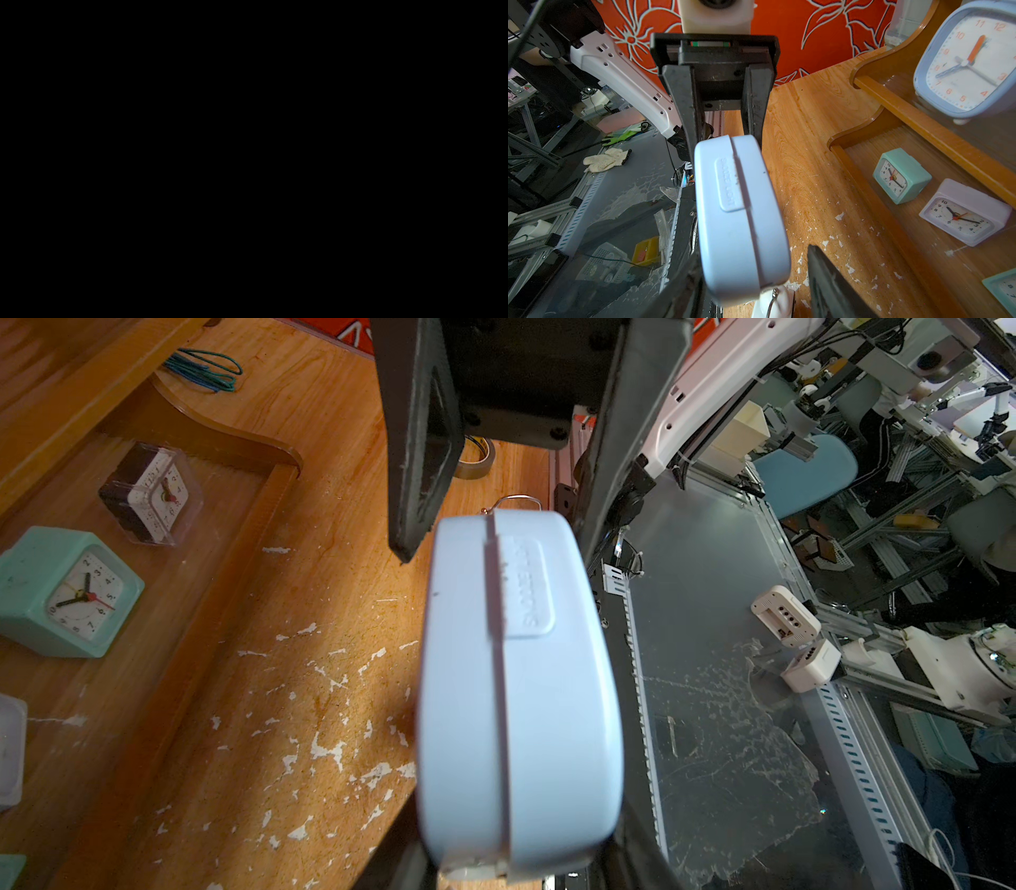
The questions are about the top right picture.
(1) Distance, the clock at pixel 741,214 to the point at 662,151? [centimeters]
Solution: 64.1
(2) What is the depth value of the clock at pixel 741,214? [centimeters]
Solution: 7.4
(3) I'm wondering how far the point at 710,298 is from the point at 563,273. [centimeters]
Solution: 41.0
